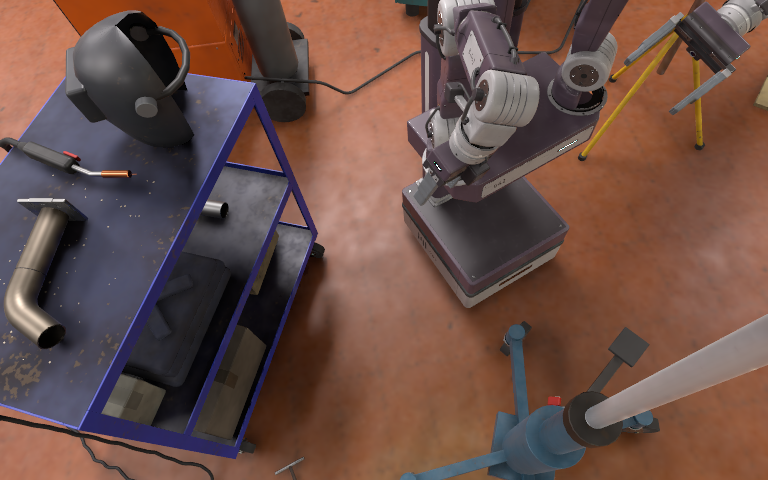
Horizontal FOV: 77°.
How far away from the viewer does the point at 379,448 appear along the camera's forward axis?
5.048ft

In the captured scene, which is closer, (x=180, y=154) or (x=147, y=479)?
(x=180, y=154)

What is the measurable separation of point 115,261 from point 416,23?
1.996 meters

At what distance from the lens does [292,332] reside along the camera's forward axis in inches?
68.47

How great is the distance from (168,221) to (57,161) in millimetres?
293

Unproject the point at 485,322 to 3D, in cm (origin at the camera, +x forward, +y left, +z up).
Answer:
(170.1, -35.6, -28.9)

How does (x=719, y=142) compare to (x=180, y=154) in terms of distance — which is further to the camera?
(x=719, y=142)

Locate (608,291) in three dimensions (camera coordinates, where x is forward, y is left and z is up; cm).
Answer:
(171.8, -79.5, -18.2)

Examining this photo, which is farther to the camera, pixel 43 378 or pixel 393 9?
pixel 393 9

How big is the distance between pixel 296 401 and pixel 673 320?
4.288 feet

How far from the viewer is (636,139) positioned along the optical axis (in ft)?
6.594

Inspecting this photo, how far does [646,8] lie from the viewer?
2362 mm

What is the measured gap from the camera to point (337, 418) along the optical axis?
159.1cm

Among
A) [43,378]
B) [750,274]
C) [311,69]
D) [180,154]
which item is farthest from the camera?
[311,69]

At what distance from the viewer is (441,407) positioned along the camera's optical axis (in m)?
1.581

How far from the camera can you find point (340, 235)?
1908 millimetres

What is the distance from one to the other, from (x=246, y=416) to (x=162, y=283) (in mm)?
699

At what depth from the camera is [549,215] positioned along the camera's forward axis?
160.4cm

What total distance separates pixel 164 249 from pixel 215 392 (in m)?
0.559

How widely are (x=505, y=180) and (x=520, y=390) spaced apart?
61.7cm

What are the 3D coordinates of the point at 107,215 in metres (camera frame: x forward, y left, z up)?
(0.998, 0.568, 0.050)

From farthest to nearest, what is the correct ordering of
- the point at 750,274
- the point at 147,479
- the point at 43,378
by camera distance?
the point at 750,274, the point at 147,479, the point at 43,378

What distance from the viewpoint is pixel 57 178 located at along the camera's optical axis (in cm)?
105.4
